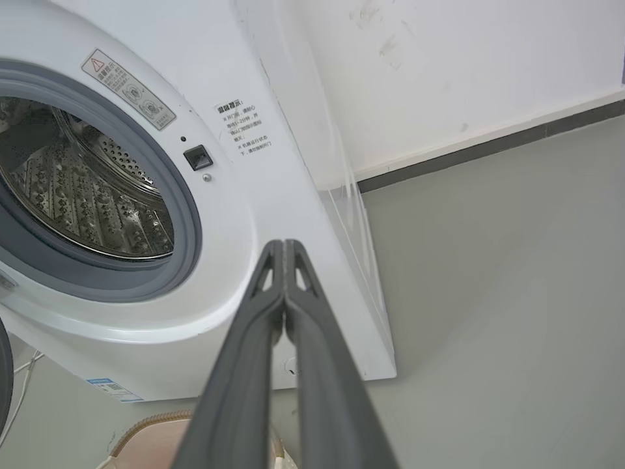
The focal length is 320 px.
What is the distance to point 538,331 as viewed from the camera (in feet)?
1.809

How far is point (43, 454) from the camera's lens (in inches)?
27.51

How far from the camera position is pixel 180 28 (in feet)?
0.721

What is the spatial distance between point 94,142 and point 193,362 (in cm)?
56.4

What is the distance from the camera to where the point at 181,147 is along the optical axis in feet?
0.986

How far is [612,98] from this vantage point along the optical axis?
80.5 centimetres

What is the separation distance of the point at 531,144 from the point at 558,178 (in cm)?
15.8

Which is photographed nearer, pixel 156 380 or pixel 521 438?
pixel 521 438

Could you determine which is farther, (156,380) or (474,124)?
(474,124)

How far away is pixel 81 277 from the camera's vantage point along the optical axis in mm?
461

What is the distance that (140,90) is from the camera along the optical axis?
265mm

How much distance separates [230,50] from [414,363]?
1.821 feet

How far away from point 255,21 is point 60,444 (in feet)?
3.254

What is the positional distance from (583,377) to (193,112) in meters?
0.619

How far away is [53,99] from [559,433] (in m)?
0.707

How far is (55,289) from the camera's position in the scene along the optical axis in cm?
45.1

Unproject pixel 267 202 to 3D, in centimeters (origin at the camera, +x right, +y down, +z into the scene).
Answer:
(-4.5, -3.2, 31.7)

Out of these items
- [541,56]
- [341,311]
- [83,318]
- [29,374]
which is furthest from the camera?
[29,374]

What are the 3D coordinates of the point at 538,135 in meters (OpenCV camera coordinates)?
(0.583, -0.258, 0.876)

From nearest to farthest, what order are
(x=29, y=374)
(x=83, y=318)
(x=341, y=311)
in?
(x=341, y=311) < (x=83, y=318) < (x=29, y=374)

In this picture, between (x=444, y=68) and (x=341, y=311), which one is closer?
(x=341, y=311)

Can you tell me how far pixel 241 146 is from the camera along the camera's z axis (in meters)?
0.278

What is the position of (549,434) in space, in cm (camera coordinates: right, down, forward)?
(31.6, 26.6, 44.8)
